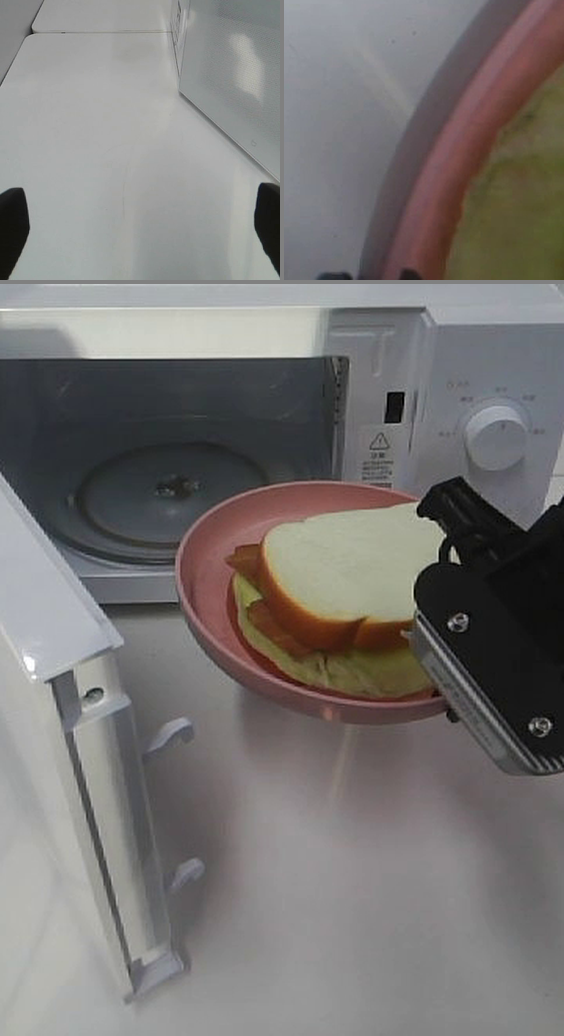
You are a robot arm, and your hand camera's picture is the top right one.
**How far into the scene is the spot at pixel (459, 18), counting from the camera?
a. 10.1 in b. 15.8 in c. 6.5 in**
a

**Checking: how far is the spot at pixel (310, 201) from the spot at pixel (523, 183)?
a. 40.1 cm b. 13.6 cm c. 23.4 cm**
b

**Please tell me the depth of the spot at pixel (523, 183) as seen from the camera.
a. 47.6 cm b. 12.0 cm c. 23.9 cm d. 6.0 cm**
b

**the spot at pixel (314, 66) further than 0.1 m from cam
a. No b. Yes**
b

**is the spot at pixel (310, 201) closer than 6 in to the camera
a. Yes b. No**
b

